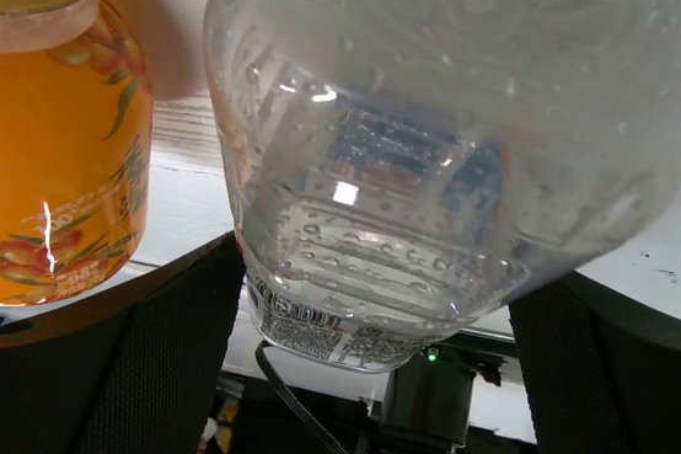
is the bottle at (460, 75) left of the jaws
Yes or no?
No.
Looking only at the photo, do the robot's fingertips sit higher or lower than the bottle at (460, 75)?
Lower.
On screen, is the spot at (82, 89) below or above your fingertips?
Above.
